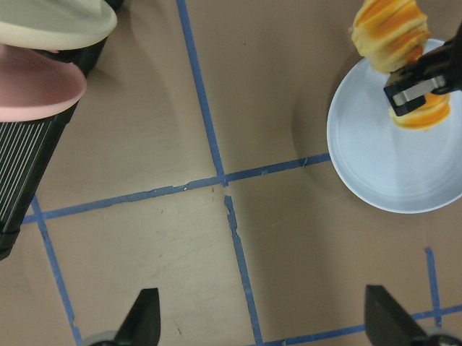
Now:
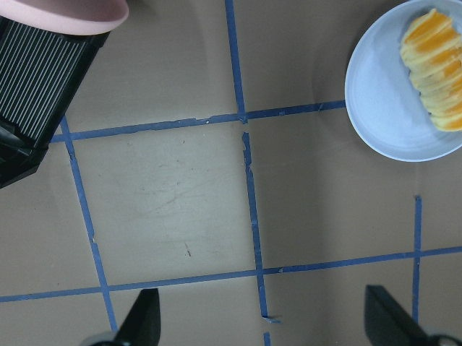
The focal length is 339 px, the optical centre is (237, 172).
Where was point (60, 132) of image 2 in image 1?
[31, 212]
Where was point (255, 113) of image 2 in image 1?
[235, 174]
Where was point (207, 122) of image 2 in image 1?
[185, 188]
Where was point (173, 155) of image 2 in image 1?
[152, 226]
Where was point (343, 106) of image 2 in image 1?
[328, 159]
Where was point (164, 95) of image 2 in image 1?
[137, 165]
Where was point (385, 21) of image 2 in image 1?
[362, 68]
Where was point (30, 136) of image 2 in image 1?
[0, 220]
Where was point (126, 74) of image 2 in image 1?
[95, 147]
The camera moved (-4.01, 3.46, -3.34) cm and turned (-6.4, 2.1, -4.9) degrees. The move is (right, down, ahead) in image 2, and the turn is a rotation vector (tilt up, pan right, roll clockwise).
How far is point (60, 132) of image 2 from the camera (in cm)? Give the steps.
In image 1: (31, 212)
Lens distortion: small
Corrected for the turn = (31, 212) rotated by (6.4, -2.1, 4.9) degrees = (13, 156)
Shift in x = 13 - 60 = -47 px
Pixels from centre = 13 - 237 = -224 px
Depth = (focal length × move right - pixels from centre × move ahead) / shift = (339 × (-4.01) - (-224) × (-3.34)) / (-47) = (-1359.39 - 748.16) / (-47) = -2107.55 / (-47) = 44.8 cm
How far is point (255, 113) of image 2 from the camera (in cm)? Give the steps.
In image 1: (235, 174)
Lens distortion: small
Corrected for the turn = (235, 174) rotated by (6.4, -2.1, 4.9) degrees = (224, 135)
Shift in x = 224 - 255 = -31 px
Pixels from centre = 224 - 237 = -13 px
Depth = (focal length × move right - pixels from centre × move ahead) / shift = (339 × (-4.01) - (-13) × (-3.34)) / (-31) = (-1359.39 - 43.42) / (-31) = -1402.81 / (-31) = 45.3 cm
